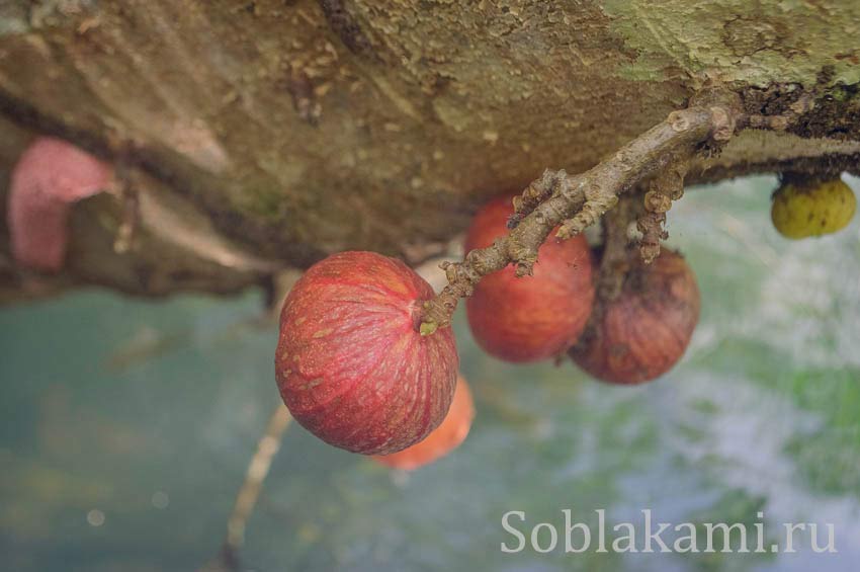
How wide is the ripe red fig seen at (364, 355), for grasping purposes (cm)? Number only.

3.8

What does the tree branch seen at (584, 197) measure across (cm)? Number only.

1.2

How far does the small green-yellow fruit seen at (812, 208) lie from the point of view of this shot (cm)? Number only.

27.9

What's the overall length of the small green-yellow fruit seen at (812, 208) (cm)? Number only.

2.0

